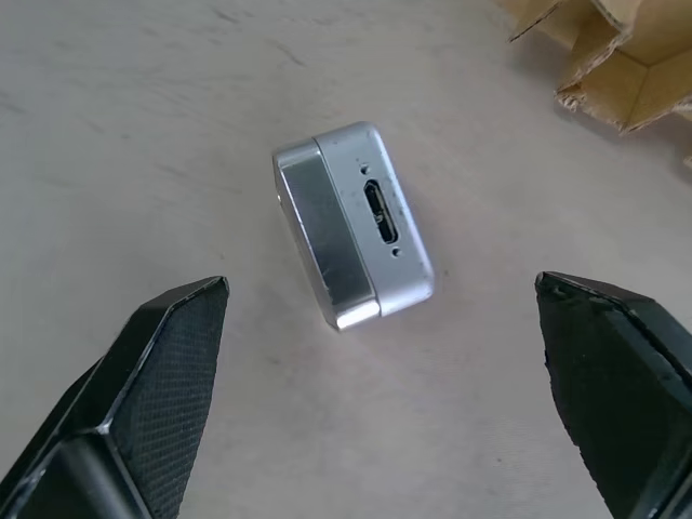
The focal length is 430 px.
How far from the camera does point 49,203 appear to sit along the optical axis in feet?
0.36

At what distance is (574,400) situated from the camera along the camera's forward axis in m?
0.08

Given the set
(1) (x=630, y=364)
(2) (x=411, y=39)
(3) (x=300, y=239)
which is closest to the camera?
(1) (x=630, y=364)

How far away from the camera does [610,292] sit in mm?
75

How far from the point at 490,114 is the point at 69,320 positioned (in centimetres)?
13.0

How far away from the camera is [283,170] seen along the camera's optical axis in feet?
0.31

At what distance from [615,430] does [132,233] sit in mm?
114

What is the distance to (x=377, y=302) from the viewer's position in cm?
9.4

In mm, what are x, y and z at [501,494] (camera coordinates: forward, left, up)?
(111, -42, -62)

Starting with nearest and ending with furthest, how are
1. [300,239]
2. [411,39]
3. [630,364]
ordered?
1. [630,364]
2. [300,239]
3. [411,39]

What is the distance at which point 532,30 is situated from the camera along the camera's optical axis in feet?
0.44

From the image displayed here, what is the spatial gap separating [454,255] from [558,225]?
0.113ft

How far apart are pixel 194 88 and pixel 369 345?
87 millimetres

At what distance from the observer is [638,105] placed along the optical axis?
0.13 m

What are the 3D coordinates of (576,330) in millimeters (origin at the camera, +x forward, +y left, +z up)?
(80, -45, -14)

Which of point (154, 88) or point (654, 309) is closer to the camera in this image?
point (654, 309)

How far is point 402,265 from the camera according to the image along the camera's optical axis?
96 millimetres

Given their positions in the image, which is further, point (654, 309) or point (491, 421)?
point (491, 421)

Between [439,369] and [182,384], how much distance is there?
0.07 m

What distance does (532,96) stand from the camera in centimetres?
13.2

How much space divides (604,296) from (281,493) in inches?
3.40

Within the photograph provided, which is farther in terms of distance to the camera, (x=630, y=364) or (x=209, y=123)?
(x=209, y=123)

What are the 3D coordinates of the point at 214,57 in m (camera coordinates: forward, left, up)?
(0.123, 0.036, 0.058)
